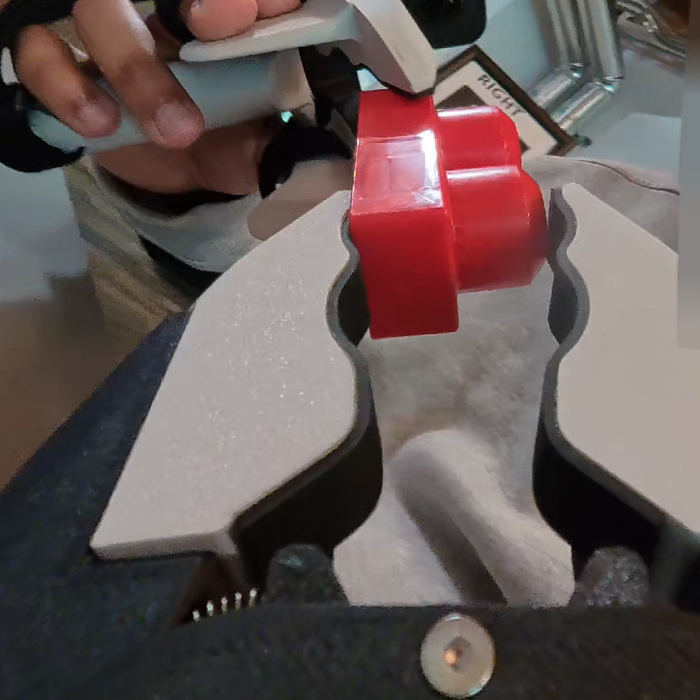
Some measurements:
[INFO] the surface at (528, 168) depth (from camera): 37.8 centimetres
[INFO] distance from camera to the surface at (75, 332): 25.9 centimetres
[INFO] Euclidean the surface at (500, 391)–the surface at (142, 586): 26.6 centimetres
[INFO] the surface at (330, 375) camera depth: 8.5 centimetres
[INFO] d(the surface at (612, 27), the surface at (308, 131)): 316.5 centimetres
